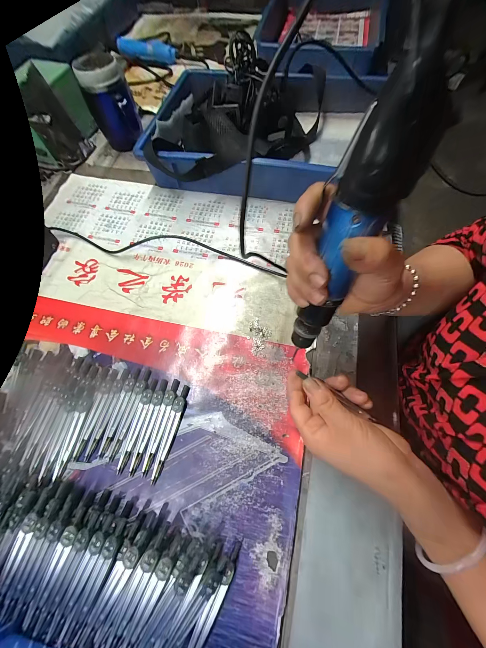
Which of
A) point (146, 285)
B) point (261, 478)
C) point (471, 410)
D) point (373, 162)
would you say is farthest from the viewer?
point (146, 285)

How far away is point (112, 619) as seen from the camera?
0.748ft

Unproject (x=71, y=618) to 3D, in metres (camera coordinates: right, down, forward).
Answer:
(-0.163, 0.280, 0.230)

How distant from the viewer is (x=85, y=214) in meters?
0.453

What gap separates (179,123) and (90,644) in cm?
72.5

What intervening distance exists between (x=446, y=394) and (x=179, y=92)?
27.36 inches

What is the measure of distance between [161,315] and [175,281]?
6.2 centimetres

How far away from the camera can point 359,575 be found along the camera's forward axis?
0.230 m

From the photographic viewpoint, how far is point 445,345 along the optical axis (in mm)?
226

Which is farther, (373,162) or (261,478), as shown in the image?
(261,478)

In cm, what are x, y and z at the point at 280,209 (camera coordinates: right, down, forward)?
(6.8, -20.7, 43.7)

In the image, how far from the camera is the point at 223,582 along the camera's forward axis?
236mm

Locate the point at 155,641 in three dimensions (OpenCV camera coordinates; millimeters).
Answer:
(-80, 290, 222)

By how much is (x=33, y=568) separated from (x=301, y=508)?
0.915ft

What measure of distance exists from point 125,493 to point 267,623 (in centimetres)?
18.8

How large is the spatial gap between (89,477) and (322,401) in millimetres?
287

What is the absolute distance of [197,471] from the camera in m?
0.284

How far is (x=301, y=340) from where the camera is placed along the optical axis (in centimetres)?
25.5

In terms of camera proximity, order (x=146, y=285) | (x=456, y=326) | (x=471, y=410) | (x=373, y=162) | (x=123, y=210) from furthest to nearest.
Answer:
(x=123, y=210) > (x=146, y=285) > (x=456, y=326) > (x=471, y=410) > (x=373, y=162)

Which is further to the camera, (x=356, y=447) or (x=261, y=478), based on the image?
(x=261, y=478)

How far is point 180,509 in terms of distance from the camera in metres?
0.270

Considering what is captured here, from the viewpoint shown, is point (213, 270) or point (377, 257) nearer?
point (377, 257)

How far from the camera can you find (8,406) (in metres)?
0.312
